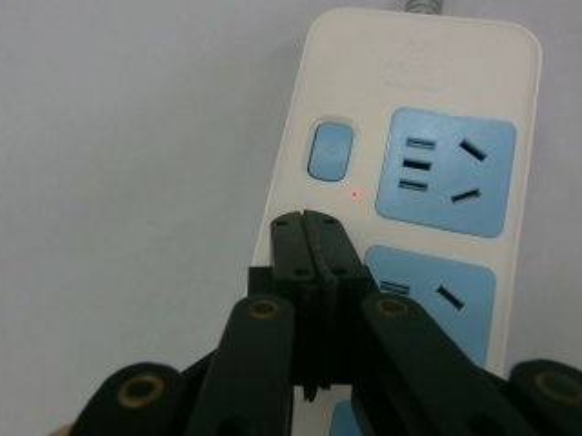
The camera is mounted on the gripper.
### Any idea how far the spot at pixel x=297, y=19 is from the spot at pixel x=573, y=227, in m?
0.129 m

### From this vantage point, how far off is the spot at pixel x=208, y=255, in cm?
14.8 cm

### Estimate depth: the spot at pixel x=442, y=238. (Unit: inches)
4.4 in

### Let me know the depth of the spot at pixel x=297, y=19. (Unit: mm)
164 mm

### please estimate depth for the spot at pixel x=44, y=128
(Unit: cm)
16.6 cm

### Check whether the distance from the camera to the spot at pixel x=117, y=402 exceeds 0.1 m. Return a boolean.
false

